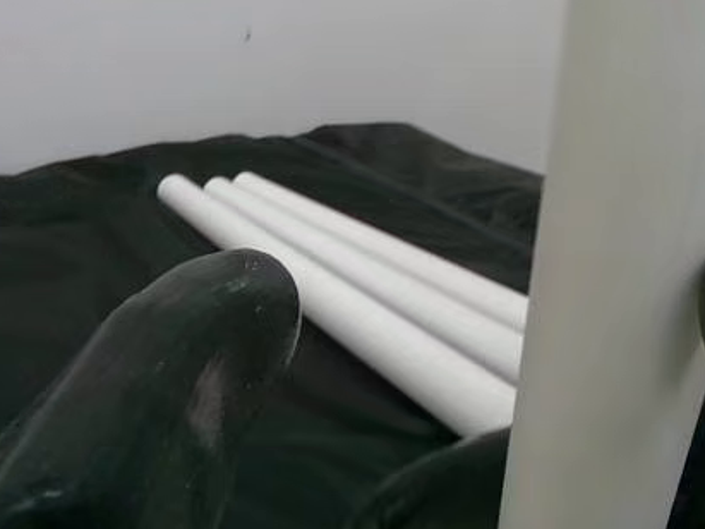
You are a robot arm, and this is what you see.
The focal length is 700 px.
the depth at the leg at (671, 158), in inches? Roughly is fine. I'd estimate 3 in.
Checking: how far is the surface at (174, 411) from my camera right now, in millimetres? Depth: 66 mm.
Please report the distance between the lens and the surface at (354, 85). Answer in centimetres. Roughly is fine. Its depth is about 80 cm.
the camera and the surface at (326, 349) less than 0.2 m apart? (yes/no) no
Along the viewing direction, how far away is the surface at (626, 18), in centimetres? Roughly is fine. I'd say 8 cm.
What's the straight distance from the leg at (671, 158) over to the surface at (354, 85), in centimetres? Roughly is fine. About 74 cm apart.
